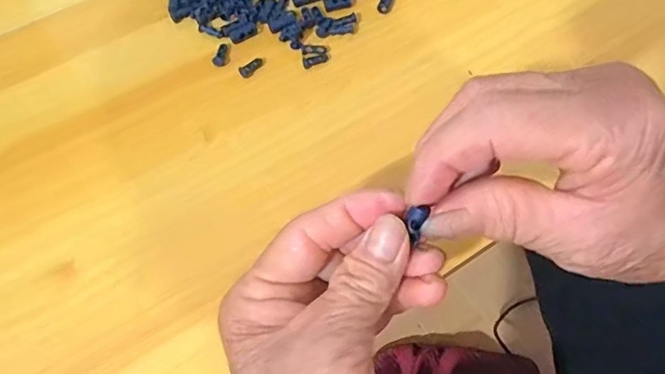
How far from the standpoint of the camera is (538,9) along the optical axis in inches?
13.78

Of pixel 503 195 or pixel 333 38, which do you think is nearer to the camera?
pixel 503 195

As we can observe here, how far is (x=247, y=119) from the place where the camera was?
1.010ft

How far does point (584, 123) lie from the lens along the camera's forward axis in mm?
157

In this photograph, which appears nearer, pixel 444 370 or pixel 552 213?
pixel 552 213

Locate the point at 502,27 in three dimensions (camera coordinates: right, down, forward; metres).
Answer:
(0.115, -0.108, 0.345)

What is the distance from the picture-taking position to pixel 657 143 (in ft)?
0.510

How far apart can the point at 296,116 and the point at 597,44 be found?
208 mm

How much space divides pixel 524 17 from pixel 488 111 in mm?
220

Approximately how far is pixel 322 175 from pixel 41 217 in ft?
0.503

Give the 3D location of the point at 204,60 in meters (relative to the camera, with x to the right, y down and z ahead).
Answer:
(-0.082, -0.081, 0.328)

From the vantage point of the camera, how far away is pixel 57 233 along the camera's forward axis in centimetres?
27.2

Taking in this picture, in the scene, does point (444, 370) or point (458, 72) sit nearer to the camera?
point (458, 72)

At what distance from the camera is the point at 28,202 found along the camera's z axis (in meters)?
0.280

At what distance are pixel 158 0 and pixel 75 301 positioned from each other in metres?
0.210

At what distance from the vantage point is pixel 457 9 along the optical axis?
0.348 metres

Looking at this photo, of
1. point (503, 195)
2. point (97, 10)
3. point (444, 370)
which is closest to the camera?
point (503, 195)

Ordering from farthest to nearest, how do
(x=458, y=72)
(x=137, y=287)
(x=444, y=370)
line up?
(x=444, y=370), (x=458, y=72), (x=137, y=287)

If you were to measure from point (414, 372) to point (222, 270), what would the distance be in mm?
471

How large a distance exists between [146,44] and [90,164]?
95 mm

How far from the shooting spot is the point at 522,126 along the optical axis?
16.0cm

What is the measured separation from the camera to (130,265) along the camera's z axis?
27.0 centimetres

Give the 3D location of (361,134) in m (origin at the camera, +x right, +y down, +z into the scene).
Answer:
(0.017, -0.031, 0.302)
